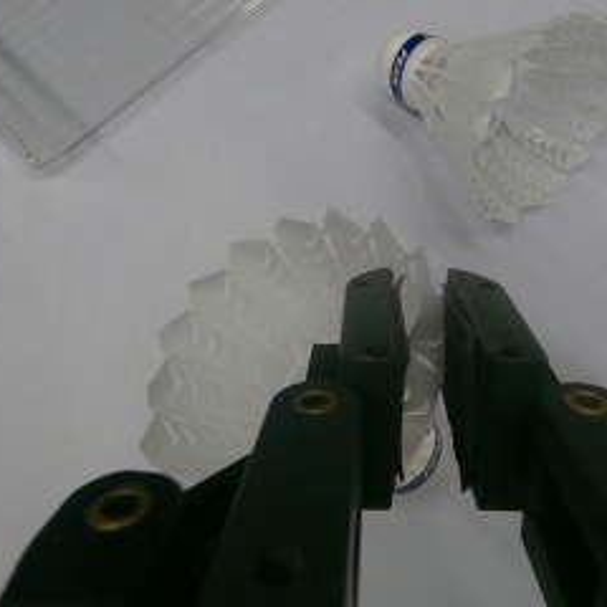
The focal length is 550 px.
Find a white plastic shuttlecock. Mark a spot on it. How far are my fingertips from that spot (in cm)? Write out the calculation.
Where the fingertips would meet: pixel (419, 335), depth ≈ 11.2 cm
White plastic shuttlecock: pixel (542, 82), depth ≈ 18.8 cm
Ahead = object depth - fingertip depth = 18.8 - 11.2 = 7.6 cm
Right of the fingertips ≈ 4.8 cm
Down from the fingertips ≈ -8.2 cm
Straight-line distance = √(ahead² + right² + down²) = √(7.6² + 4.8² + (-8.2)²) = 12.2 cm
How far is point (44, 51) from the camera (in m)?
0.248
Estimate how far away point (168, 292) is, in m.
0.195
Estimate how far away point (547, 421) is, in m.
0.070
